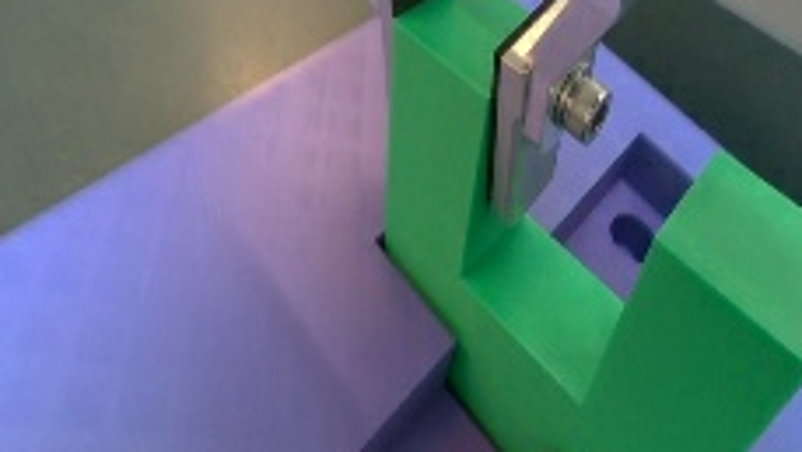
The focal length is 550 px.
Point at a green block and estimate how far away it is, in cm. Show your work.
Pixel: (649, 404)
Edge pixels: (390, 147), (768, 418)
Size in pixels = √((768 − 390)² + (418 − 147)²) = 465 px
True size ≈ 9.8 cm
Depth = focal length × true size / size in pixels = 550 × 9.8 / 465 = 11.6 cm
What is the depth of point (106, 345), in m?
0.137
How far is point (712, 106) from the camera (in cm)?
28.6
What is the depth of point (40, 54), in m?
0.250
